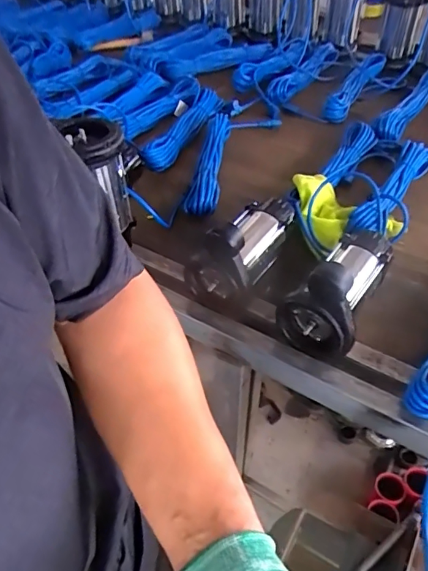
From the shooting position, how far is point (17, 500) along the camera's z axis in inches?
10.43

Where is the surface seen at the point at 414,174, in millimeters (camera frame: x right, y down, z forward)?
(432, -238, 1028)

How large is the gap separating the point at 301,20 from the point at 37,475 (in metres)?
1.49

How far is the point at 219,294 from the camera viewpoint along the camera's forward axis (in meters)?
0.77

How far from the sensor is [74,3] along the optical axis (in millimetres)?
1736

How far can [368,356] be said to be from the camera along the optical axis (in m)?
0.72

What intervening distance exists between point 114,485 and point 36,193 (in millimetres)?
250

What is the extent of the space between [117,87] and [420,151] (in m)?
0.92

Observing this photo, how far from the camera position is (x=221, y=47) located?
4.911 feet

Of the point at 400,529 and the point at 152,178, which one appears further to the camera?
the point at 152,178

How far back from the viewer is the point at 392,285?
833mm

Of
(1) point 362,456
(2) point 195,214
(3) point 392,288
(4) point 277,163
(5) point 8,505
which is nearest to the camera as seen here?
(5) point 8,505

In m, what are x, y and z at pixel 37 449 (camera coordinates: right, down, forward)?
(-0.102, 0.095, 0.271)

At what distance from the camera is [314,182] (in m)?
0.93

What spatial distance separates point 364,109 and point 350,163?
27.4 cm

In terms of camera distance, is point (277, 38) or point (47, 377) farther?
point (277, 38)

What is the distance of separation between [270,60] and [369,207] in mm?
768

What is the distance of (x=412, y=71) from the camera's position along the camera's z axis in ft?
4.16

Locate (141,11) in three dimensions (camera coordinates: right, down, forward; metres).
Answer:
(-0.245, -0.925, 1.629)

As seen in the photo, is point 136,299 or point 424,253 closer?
point 136,299

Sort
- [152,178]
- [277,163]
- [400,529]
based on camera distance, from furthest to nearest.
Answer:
[277,163] → [152,178] → [400,529]

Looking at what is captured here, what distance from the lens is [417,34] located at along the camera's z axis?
1.28m

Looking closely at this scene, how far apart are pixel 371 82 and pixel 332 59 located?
0.528 ft
